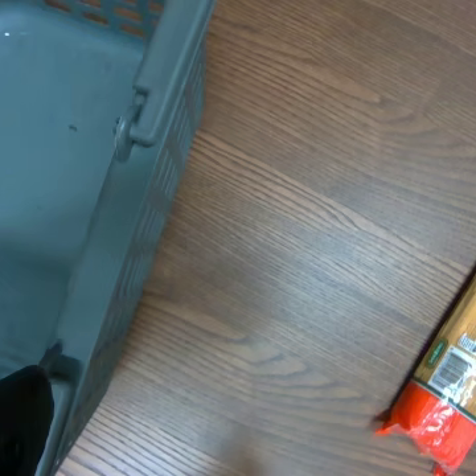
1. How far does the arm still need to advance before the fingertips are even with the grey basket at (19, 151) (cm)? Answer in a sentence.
Along the tool axis, the grey basket at (19, 151) sits beyond the tool tip by 33.5cm.
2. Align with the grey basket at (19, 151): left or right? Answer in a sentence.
The grey basket at (19, 151) is positioned to the gripper's left.
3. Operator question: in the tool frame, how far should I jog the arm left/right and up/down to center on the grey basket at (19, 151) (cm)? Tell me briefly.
Shift 24.4cm to the left and 3.2cm down.
